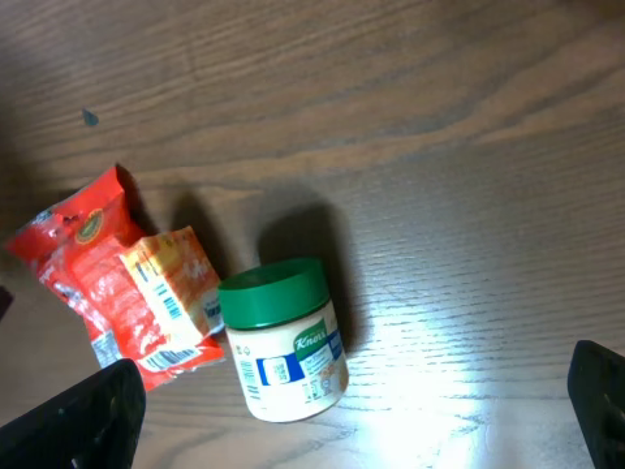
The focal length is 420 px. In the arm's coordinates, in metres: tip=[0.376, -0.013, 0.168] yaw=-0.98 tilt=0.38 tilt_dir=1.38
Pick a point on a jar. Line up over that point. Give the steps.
Jar: pixel (275, 300)
Going straight down, the gripper lands at: (424, 244)
Offset right in the image ~ -0.073 m
Offset up in the image ~ -0.024 m
Image right, in the arm's axes = (cos(yaw), sin(yaw)) = (cos(-0.98), sin(-0.98)) = (0.557, -0.830)
Image up, in the arm's axes = (-sin(yaw), cos(yaw)) = (0.830, 0.557)
Move = offset right * image right + offset up * image up = -0.073 * (0.557, -0.830) + (-0.024) * (0.830, 0.557) = (-0.061, 0.047) m
Goal = tip + move = (0.376, -0.013) + (-0.061, 0.047) = (0.315, 0.034) m
Length of the move = sqrt((-0.061)**2 + 0.047**2) = 0.077 m
Lined up before moving (within 0.02 m)? 0.077 >= 0.02, so no
